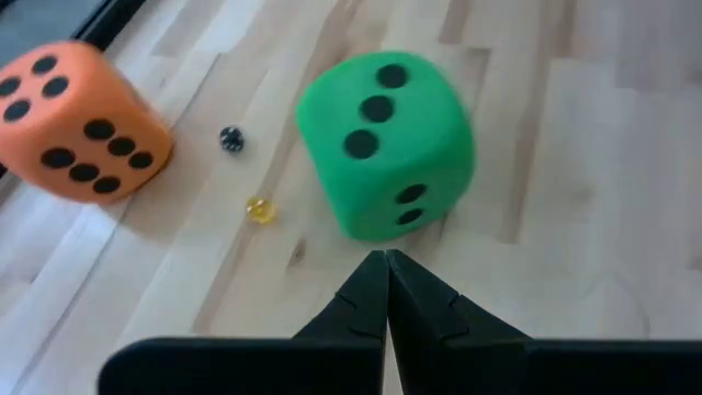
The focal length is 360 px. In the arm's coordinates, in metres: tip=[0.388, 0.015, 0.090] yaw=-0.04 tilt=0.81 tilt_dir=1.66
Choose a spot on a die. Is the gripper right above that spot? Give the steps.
Die: at (384, 121)
Where the gripper would land: (398, 313)
Offset right in the picture ≈ 0.001 m
Offset up in the picture ≈ 0.076 m
Picture right, in the arm's axes = (cos(yaw), sin(yaw)) = (cos(-0.04), sin(-0.04)) = (0.999, -0.040)
Picture up, in the arm's axes = (-sin(yaw), cos(yaw)) = (0.040, 0.999)
Move = offset right × picture right + offset up × picture up = 0.001 × (0.999, -0.040) + 0.076 × (0.040, 0.999) = (0.004, 0.076) m
New position = tip + move = (0.388, 0.015) + (0.004, 0.076) = (0.392, 0.091) m
Distance to move = √(0.004² + 0.076²) = 0.076 m
Lined up (within 0.02 m)? 0.076 ≥ 0.02, so no
